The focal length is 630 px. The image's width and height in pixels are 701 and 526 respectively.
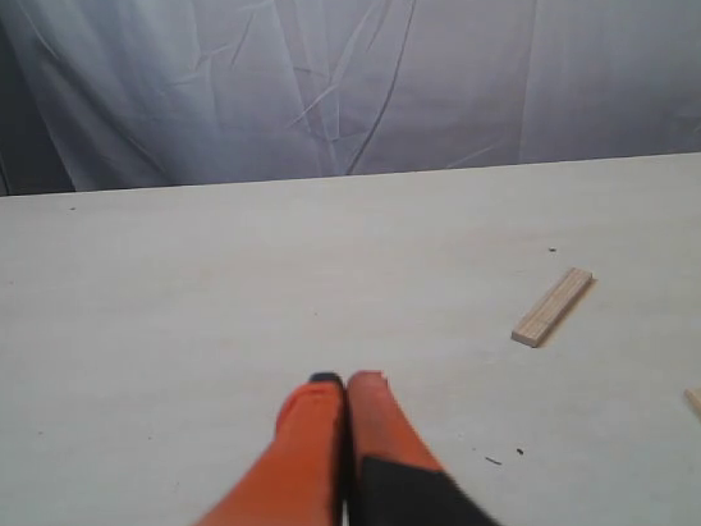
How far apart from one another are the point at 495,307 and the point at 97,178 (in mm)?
699

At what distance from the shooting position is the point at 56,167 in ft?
3.155

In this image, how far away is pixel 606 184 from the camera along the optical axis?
68.1cm

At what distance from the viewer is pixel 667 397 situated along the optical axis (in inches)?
15.67

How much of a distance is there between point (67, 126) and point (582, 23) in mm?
708

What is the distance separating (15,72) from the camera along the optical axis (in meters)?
0.857

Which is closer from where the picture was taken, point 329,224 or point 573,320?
point 573,320

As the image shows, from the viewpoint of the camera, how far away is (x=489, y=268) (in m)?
0.533

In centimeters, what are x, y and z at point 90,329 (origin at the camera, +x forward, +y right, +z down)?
(46.1, -19.0, 4.9)

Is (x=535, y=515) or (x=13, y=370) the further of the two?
(x=13, y=370)

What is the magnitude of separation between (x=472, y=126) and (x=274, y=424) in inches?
22.74

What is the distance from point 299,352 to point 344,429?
0.342m

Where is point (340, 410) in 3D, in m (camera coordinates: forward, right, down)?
(0.099, -0.002, 0.023)

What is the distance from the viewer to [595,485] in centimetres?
34.0

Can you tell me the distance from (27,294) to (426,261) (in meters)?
0.325

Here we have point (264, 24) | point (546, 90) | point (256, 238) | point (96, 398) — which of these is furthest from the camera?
point (546, 90)

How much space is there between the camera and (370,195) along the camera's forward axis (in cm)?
66.2

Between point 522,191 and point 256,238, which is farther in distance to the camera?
point 522,191

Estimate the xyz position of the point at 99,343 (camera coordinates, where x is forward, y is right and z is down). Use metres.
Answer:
(0.447, -0.178, 0.057)

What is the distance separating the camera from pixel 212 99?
2.605 ft

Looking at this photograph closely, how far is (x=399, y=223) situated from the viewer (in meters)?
0.606

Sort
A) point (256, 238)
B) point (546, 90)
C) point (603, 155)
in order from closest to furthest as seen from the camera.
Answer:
point (256, 238) < point (546, 90) < point (603, 155)

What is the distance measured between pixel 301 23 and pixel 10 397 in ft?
1.747
